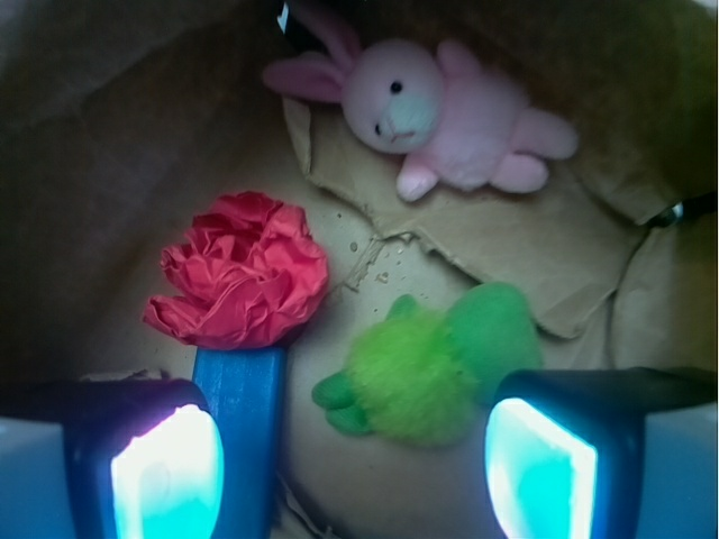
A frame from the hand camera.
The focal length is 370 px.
<question>Suppose I rotate this shot 90° counterclockwise to make it portrait. Will the green toy sit lower or higher in the frame than the blue block at <240, 382>?</question>
<answer>Higher.</answer>
<question>Moving the center of a region of interest from the green toy over to the blue block at <240, 382>, is the horizontal move to the left or right?</question>
<answer>Left.</answer>
<question>To centre the red cloth at <251, 274> by trimming the frame, which side should I trim, left or right?</question>
<answer>Right.</answer>
<question>To push the red cloth at <251, 274> off the farther of the photo's left and right edges, which side of it do I poke, left or right?</question>
<answer>Left.</answer>
